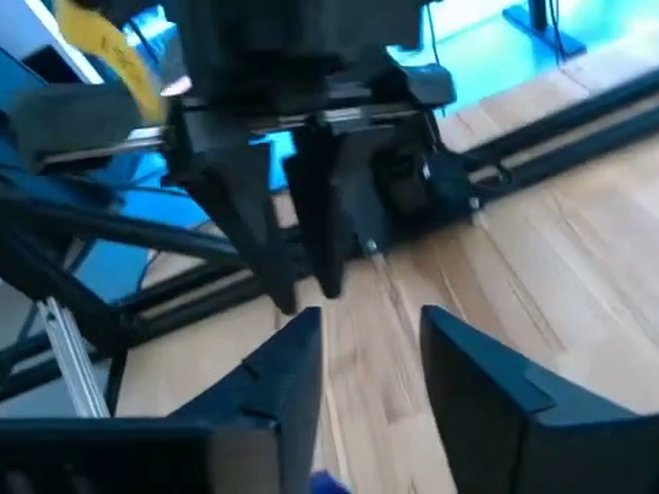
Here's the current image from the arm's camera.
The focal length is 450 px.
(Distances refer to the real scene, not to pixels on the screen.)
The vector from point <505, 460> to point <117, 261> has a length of 0.559 metres.
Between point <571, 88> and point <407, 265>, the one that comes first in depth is point <407, 265>.
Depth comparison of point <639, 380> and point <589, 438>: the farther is point <639, 380>.
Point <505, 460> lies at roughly 0.065 metres from the camera.
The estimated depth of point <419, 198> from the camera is 0.440 metres.
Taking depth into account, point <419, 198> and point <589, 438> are 0.404 metres apart.
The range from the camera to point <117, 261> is 0.545 metres.
